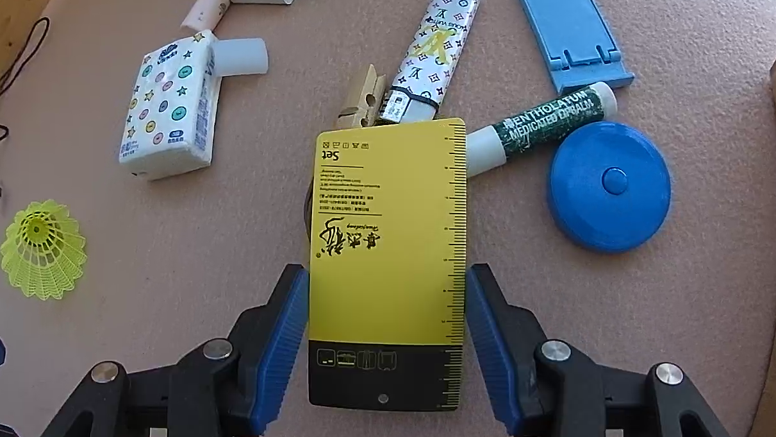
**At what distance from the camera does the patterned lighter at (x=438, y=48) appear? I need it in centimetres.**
16.5 centimetres, roughly.

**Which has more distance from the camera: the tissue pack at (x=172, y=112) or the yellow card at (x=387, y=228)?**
the tissue pack

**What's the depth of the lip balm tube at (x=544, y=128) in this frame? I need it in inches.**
5.4 inches or so.

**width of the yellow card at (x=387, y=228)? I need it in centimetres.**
The yellow card at (x=387, y=228): about 4.9 centimetres.

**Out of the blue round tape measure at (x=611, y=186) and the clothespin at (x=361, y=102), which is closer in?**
The blue round tape measure, it seems.

